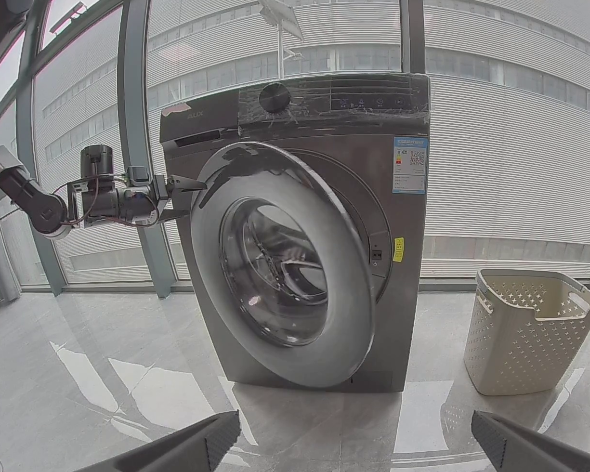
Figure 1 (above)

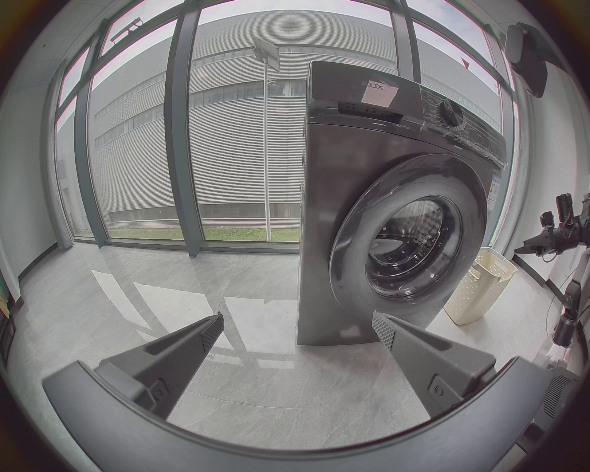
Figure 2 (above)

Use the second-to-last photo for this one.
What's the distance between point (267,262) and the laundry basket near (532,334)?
72.0 cm.
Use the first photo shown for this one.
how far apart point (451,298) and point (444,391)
66.5 cm.
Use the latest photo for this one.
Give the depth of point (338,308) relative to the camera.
43.5 cm.
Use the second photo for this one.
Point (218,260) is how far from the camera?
107.1 cm.
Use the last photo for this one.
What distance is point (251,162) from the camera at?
94.4 cm.
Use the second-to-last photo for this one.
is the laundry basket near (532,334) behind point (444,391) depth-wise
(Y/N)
N.
